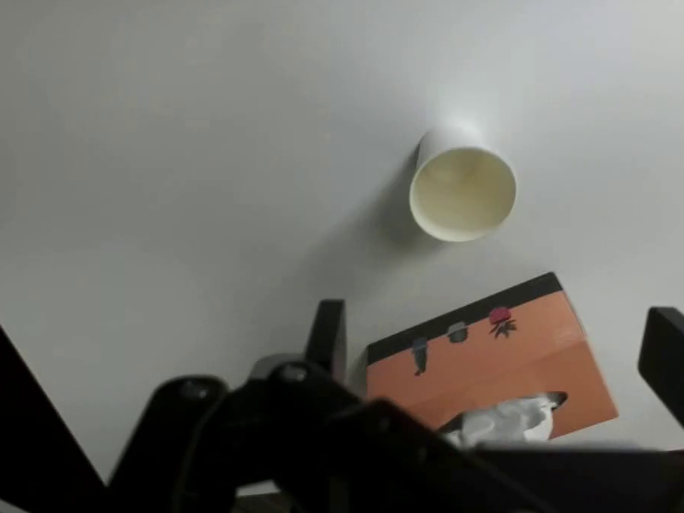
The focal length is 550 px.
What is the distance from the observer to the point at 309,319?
0.656 meters

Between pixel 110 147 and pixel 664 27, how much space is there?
0.525 metres

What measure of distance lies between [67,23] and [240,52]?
0.147m

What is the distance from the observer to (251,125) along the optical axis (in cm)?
53.8

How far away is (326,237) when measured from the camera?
1.956 ft

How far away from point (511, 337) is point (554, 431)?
0.361ft

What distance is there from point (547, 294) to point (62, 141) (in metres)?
0.506

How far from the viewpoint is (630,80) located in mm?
492

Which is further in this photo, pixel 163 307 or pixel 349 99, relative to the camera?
pixel 163 307

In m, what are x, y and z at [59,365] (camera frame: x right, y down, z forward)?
(-0.345, 0.135, 0.714)

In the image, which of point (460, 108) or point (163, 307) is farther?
point (163, 307)

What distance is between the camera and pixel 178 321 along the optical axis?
26.27 inches

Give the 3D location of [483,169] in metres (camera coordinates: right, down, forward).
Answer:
(0.131, -0.081, 0.503)

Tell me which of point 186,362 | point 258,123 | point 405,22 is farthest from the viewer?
point 186,362

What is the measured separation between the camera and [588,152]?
52.9 cm

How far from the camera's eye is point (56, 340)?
2.277 feet

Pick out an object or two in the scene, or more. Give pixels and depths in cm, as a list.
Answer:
- tissue [506, 422]: 51.9 cm

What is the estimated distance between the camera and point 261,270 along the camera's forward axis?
2.046ft
